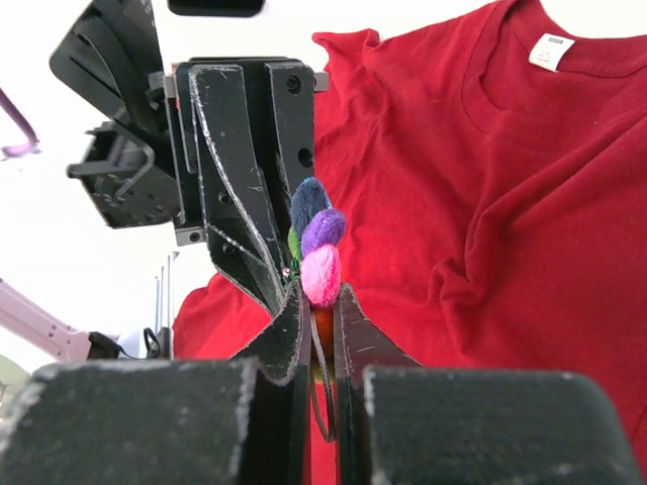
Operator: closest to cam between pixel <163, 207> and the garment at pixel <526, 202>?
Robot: the garment at pixel <526, 202>
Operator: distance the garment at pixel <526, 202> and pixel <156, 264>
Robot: 789 mm
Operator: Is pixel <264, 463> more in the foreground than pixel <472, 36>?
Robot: yep
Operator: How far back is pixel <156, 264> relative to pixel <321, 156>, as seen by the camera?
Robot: 378 mm
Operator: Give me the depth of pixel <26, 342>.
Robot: 450 mm
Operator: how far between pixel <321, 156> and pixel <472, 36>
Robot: 202 mm
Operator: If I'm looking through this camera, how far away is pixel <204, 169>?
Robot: 180 mm
